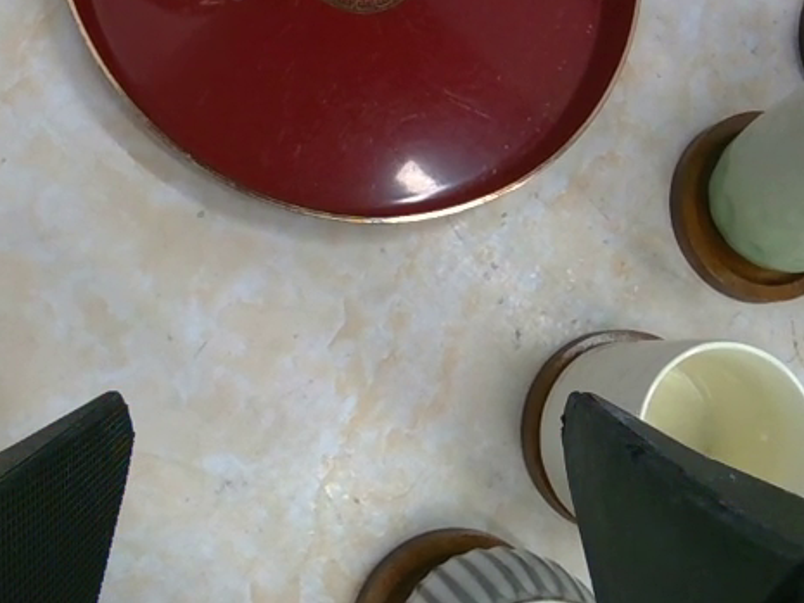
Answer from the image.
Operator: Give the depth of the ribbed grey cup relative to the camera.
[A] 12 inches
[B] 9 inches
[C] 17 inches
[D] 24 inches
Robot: A
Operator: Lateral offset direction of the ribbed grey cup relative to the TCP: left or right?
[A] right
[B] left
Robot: A
